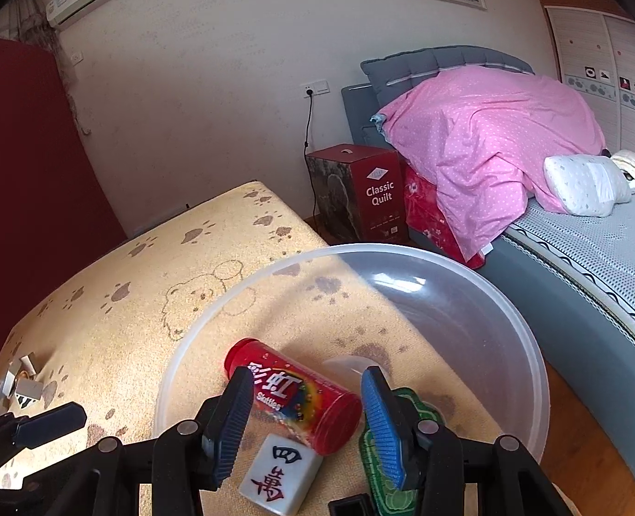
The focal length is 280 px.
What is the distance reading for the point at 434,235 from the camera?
122.8cm

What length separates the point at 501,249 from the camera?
873 mm

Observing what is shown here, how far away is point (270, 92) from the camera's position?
4.745ft

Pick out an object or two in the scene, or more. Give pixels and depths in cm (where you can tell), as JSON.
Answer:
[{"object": "pink quilt", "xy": [491, 135], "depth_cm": 77.6}, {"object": "clear plastic bowl", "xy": [534, 366]}, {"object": "white mahjong tile", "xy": [283, 478], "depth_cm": 10.3}]

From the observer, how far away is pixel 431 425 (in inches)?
2.78

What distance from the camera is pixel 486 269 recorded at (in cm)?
97.2

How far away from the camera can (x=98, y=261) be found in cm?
47.6

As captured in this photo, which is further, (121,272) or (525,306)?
(525,306)

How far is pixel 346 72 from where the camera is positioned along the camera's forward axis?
4.947 feet

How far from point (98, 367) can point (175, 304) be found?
0.113m

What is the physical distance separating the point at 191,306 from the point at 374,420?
231 mm

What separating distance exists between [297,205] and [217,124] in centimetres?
71.7

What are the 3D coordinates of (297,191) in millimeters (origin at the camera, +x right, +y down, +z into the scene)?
(-122, -414, 1741)

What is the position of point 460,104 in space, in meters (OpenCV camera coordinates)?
(0.551, -0.619, 0.894)

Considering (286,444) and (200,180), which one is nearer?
(286,444)

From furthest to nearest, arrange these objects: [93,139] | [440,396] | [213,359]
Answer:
[93,139] → [213,359] → [440,396]

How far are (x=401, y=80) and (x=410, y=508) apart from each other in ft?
5.865

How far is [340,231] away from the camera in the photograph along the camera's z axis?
1.583 m
